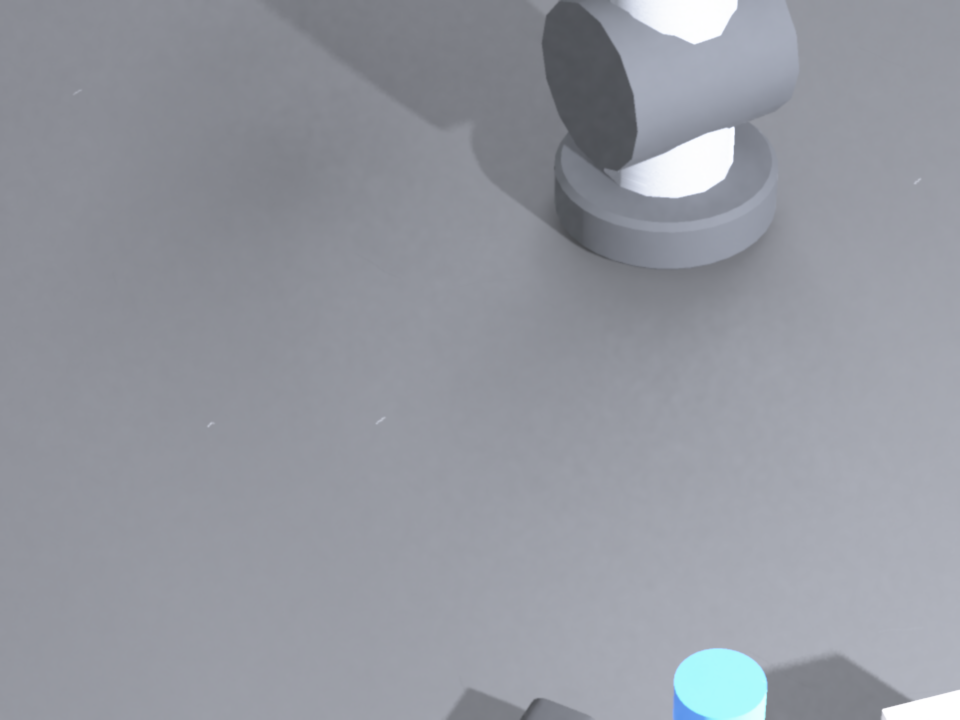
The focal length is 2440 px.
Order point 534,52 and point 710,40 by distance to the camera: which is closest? Point 710,40.
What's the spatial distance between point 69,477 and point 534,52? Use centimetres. 47 centimeters.
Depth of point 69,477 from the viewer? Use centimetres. 131 centimeters.
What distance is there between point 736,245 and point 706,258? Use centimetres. 2 centimeters.
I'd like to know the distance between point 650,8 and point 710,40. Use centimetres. 4 centimeters.
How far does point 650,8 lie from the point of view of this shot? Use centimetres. 135 centimeters.
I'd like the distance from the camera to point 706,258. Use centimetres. 143 centimeters.
